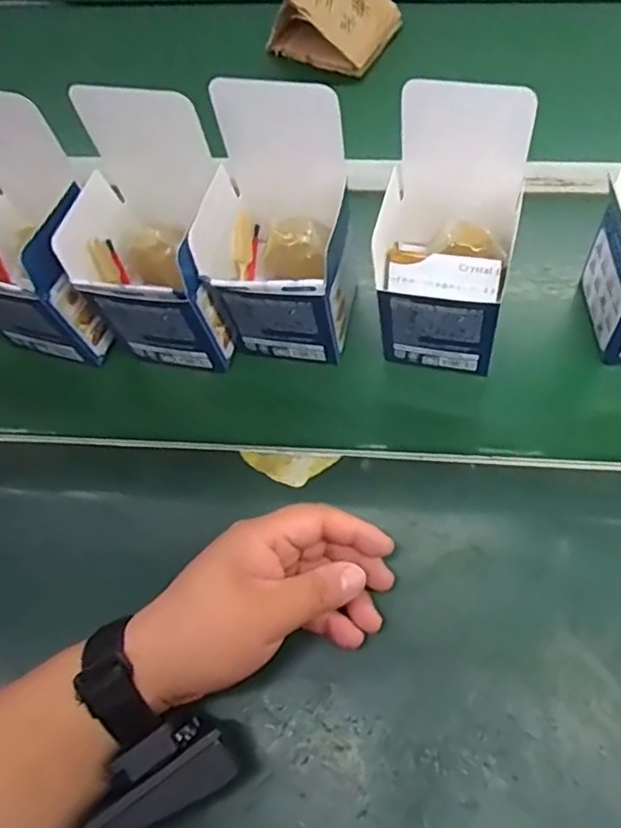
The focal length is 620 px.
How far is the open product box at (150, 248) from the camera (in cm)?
43.1
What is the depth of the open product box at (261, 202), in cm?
42.3
